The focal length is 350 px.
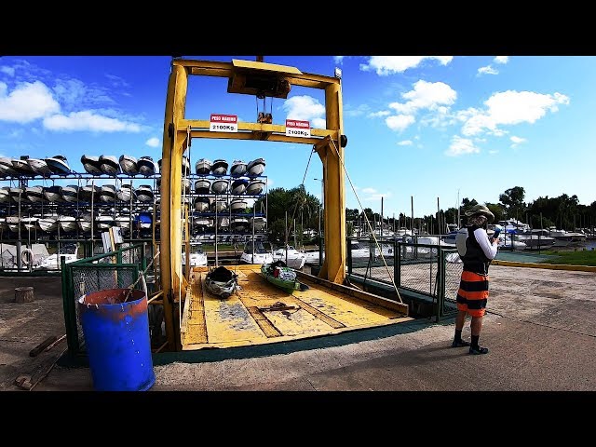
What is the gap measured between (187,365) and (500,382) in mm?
3597

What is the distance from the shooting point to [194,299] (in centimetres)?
784

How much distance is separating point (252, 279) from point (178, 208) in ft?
12.4

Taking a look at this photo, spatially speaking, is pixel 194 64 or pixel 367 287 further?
pixel 367 287

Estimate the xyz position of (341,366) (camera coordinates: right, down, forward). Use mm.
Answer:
(526, 1737, 4309)

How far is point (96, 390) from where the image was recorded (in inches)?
147

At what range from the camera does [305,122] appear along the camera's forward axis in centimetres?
810

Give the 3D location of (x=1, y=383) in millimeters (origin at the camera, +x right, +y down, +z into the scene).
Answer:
(-3415, 1839, 4082)

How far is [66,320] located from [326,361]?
3.46 meters

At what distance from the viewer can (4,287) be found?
10.6m

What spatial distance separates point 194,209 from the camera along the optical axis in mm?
16375

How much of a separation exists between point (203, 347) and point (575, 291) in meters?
9.01

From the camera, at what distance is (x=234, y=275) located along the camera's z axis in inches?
338

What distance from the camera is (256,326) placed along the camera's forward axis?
5875mm

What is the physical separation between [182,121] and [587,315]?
27.9 feet

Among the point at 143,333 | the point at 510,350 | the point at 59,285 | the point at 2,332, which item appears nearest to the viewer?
the point at 143,333

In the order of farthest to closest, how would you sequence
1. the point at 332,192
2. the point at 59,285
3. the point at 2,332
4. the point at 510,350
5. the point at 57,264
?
the point at 57,264 → the point at 59,285 → the point at 332,192 → the point at 2,332 → the point at 510,350

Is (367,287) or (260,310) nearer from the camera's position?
(260,310)

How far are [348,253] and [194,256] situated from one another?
800cm

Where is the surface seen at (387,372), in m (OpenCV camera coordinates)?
(1.05, 1.75, 4.14)

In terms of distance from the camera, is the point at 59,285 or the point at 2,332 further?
the point at 59,285

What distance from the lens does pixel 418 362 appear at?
4441mm

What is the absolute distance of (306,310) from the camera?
690cm
